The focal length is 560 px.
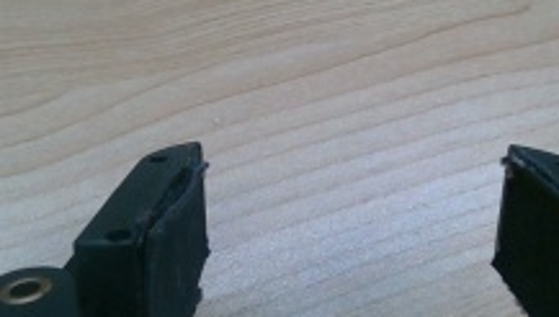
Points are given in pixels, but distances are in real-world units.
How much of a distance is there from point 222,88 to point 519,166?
0.285ft

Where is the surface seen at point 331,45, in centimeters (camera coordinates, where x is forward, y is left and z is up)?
(17.1, -1.6, 3.5)

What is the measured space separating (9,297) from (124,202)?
0.063 ft

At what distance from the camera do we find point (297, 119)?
152 millimetres

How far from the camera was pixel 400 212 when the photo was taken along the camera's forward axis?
0.137m

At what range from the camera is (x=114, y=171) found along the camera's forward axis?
0.136 meters

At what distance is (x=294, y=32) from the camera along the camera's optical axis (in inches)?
6.78

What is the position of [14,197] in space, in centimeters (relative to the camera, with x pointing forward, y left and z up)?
(12.9, 6.0, -0.9)

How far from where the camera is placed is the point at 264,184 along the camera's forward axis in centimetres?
13.8

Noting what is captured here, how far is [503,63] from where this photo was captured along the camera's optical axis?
0.574ft

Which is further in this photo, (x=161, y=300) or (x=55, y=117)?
(x=55, y=117)

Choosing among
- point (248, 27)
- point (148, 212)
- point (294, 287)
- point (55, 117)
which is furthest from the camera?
point (248, 27)

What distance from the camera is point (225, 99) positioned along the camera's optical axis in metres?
0.153

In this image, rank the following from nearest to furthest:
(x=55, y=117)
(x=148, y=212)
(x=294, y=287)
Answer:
(x=148, y=212)
(x=294, y=287)
(x=55, y=117)

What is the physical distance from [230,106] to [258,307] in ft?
0.185

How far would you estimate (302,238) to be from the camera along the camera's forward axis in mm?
130

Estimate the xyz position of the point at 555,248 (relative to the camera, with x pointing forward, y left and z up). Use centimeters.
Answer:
(8.1, -4.1, -1.3)

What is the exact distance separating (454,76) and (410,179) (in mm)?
44

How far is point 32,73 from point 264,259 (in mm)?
81

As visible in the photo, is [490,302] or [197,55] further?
[197,55]

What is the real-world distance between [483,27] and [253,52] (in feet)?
0.260

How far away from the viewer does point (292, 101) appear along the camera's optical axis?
155mm
